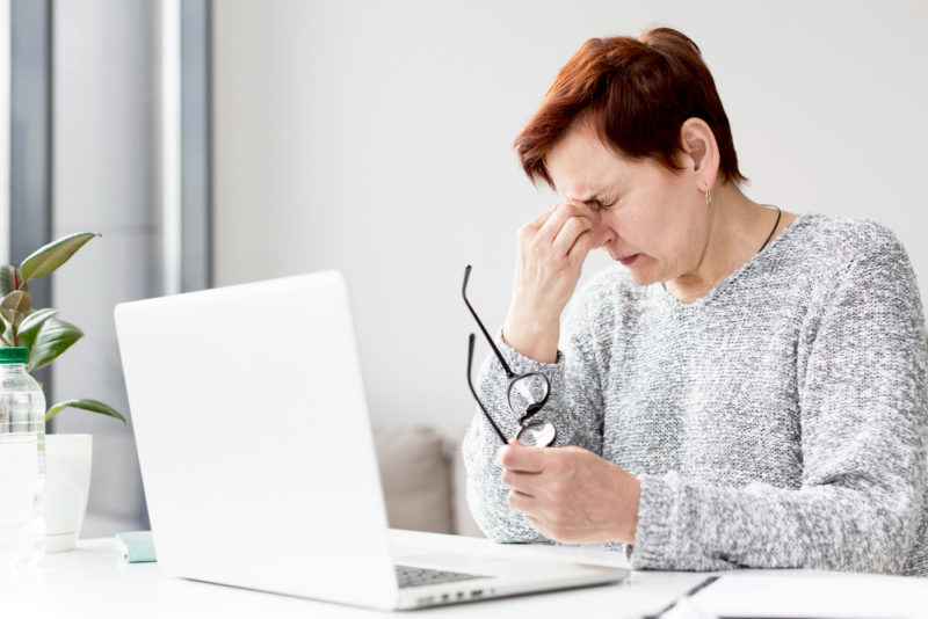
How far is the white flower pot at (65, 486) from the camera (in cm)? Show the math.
Endpoints: (69, 434), (66, 551)
True size ≈ 11.8 cm
Size in pixels = sqrt((69 - 66)^2 + (551 - 434)^2) = 117 px
Focal length ≈ 2020 px
Distance from the camera = focal length * true size / size in pixels = 2020 * 11.8 / 117 = 203.7 cm
